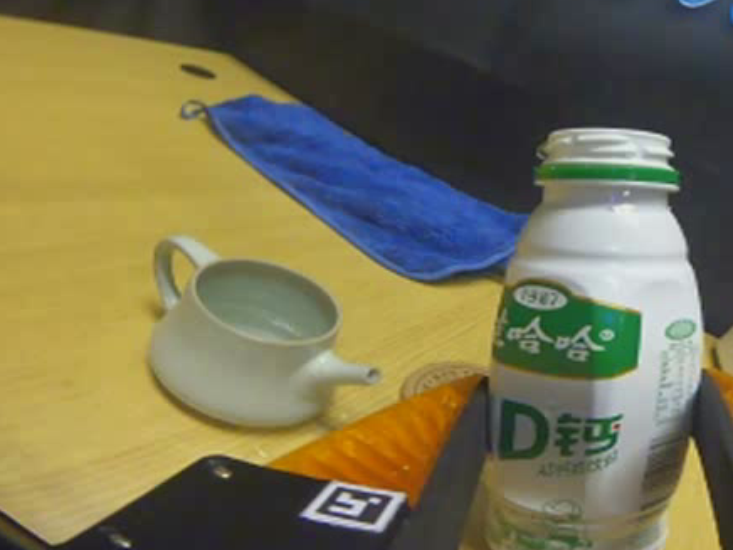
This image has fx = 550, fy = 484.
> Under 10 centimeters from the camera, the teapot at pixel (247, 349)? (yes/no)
no
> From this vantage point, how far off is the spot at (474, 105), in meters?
0.627 meters
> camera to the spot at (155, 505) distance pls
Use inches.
3.3 inches
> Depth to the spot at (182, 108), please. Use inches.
20.1 inches
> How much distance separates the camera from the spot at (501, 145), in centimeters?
61.7 centimeters
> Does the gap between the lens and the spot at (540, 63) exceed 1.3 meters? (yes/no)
no
